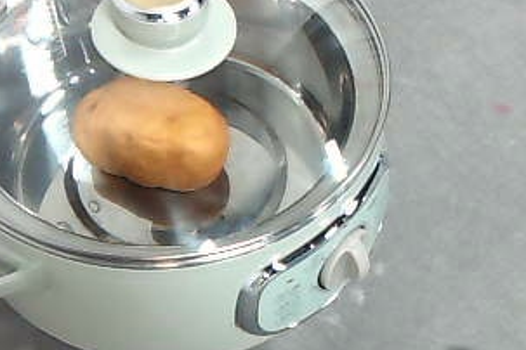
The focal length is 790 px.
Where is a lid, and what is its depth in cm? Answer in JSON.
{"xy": [210, 4], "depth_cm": 39.1}
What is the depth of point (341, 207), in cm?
39.6
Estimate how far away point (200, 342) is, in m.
0.43
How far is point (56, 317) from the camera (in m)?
0.42
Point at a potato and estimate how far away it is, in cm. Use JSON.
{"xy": [151, 134], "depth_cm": 42.9}
